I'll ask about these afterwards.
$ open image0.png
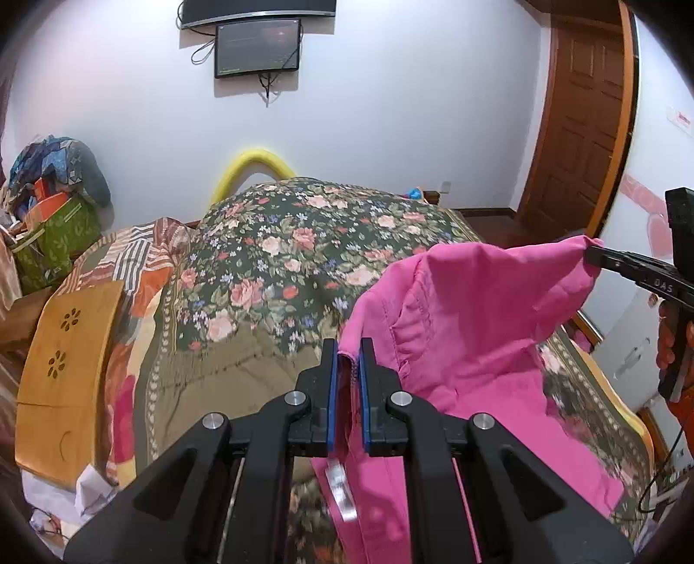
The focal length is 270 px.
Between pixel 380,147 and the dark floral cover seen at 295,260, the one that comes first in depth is the dark floral cover seen at 295,260.
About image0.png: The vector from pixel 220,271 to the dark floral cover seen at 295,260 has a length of 5.9 in.
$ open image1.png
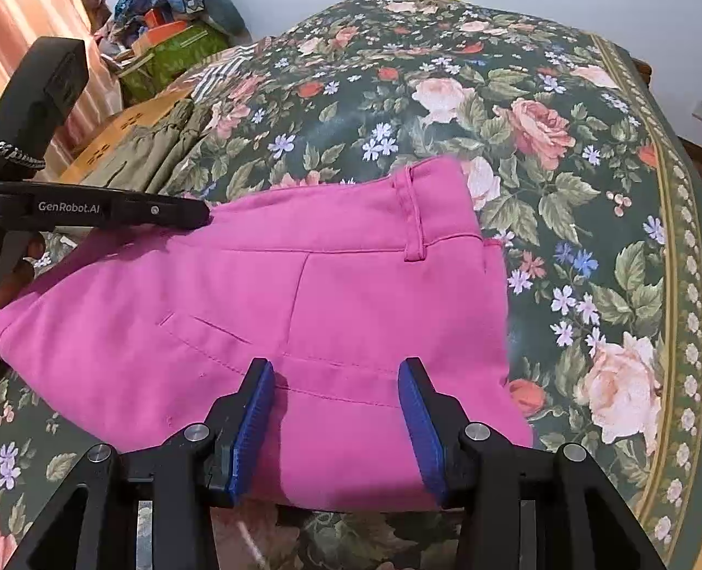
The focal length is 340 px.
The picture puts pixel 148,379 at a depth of 4.9 in.
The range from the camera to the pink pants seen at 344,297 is 5.6 in.
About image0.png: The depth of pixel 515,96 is 53.9 in.
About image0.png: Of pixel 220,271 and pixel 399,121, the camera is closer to pixel 220,271.
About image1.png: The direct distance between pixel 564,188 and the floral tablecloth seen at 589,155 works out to 1.5 in.
